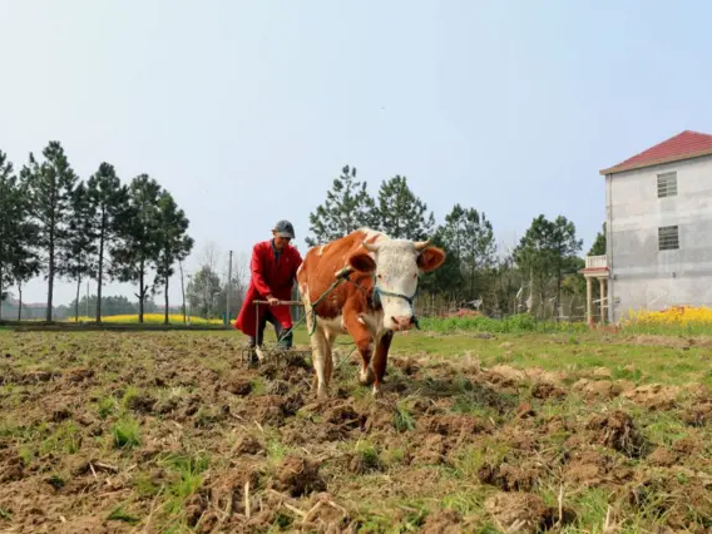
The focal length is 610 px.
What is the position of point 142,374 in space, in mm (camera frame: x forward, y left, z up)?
(7409, 2613, -1311)

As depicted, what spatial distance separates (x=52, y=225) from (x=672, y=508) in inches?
1688

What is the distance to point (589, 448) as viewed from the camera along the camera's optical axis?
3894 millimetres

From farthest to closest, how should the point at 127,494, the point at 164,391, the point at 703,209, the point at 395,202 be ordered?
1. the point at 395,202
2. the point at 703,209
3. the point at 164,391
4. the point at 127,494

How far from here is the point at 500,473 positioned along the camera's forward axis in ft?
10.9

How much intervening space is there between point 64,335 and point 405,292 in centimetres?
1650

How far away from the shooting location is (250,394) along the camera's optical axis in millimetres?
6100

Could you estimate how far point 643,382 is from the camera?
292 inches

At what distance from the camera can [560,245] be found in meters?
50.7

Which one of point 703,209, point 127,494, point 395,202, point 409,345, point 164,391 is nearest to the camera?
point 127,494

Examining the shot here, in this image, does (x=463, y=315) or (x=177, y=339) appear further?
(x=463, y=315)

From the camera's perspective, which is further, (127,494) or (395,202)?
(395,202)

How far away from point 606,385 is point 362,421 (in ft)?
10.1

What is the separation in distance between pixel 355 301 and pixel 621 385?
3.09m

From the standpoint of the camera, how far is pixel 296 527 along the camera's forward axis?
2782 mm

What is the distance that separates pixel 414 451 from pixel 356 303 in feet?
7.17

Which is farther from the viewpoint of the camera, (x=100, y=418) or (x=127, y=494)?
(x=100, y=418)

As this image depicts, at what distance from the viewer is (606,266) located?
31208 mm

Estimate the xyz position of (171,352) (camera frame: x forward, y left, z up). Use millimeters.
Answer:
(10827, 3302, -1534)

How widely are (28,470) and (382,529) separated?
233 cm

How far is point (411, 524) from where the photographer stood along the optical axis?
9.02 ft

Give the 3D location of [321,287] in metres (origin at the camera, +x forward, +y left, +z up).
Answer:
(6.62, 0.38, -0.23)

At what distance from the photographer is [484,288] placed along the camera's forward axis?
48.9 metres
